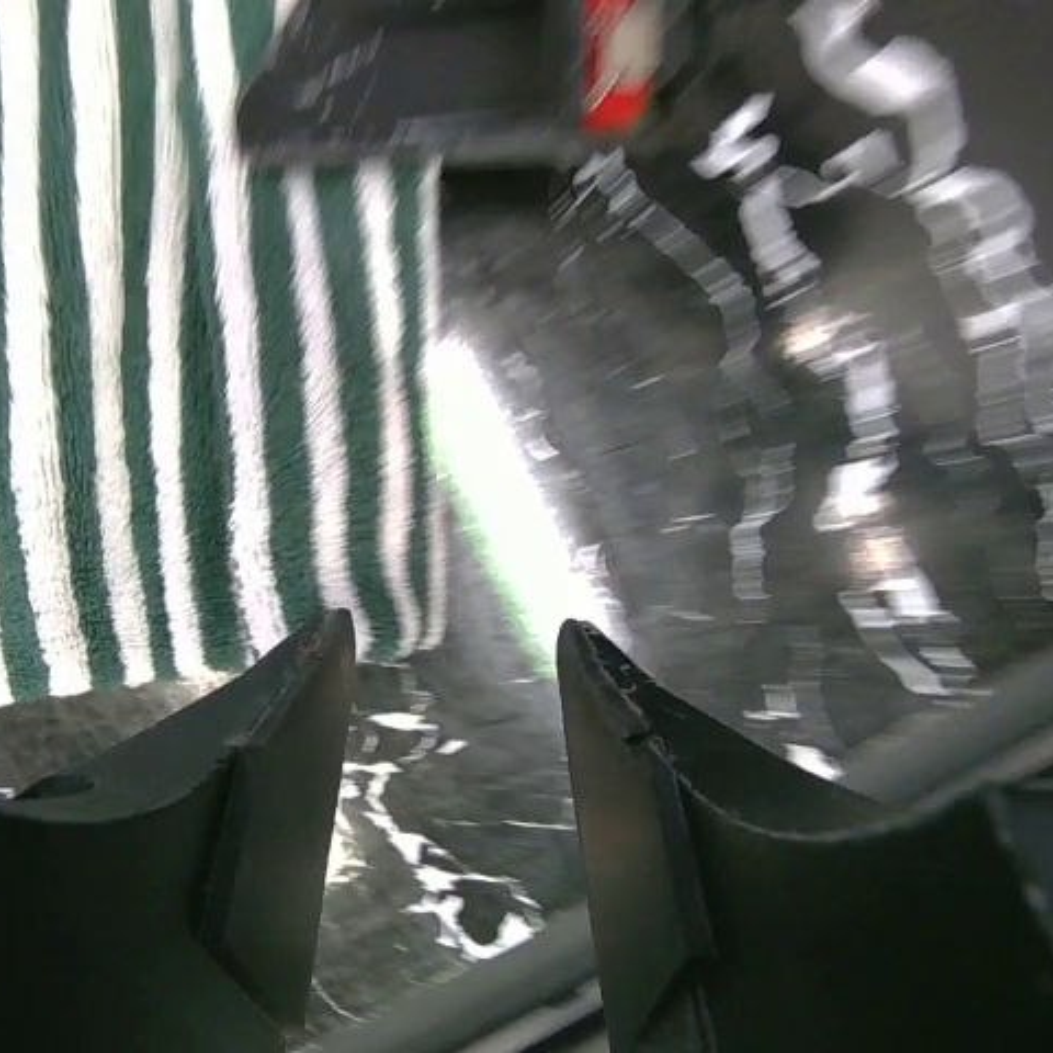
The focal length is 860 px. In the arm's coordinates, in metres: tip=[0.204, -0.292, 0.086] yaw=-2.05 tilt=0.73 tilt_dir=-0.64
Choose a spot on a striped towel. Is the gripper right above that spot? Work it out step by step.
Striped towel: pixel (95, 400)
Where the gripper would land: (413, 563)
Gap right in the picture ≈ -0.078 m
Gap up in the picture ≈ 0.042 m
Picture right, in the arm's axes = (cos(yaw), sin(yaw)) = (cos(-2.05), sin(-2.05)) = (-0.461, -0.887)
Picture up, in the arm's axes = (-sin(yaw), cos(yaw)) = (0.887, -0.461)
Move = gap right × picture right + gap up × picture up = -0.078 × (-0.461, -0.887) + 0.042 × (0.887, -0.461) = (0.073, 0.050) m
New position = tip + move = (0.204, -0.292) + (0.073, 0.050) = (0.277, -0.242) m
Distance to move = √(0.073² + 0.050²) = 0.088 m
Lined up (within 0.02 m)? 0.088 ≥ 0.02, so no
